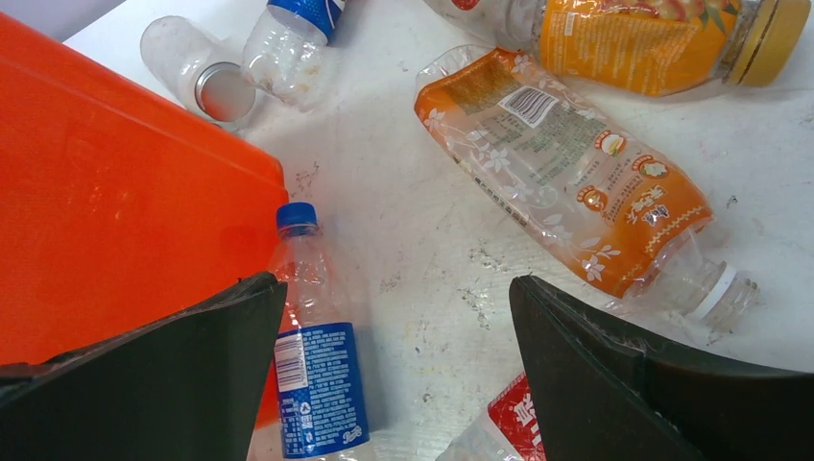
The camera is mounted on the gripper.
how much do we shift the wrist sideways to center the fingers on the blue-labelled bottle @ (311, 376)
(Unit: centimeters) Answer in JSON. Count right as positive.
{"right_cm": -5}

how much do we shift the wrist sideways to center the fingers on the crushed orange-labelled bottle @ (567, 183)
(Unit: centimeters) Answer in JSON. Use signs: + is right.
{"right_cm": 9}

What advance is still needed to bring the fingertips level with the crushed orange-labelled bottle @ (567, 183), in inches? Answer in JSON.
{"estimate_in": 3}

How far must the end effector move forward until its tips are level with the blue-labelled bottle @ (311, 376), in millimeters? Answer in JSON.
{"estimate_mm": 15}

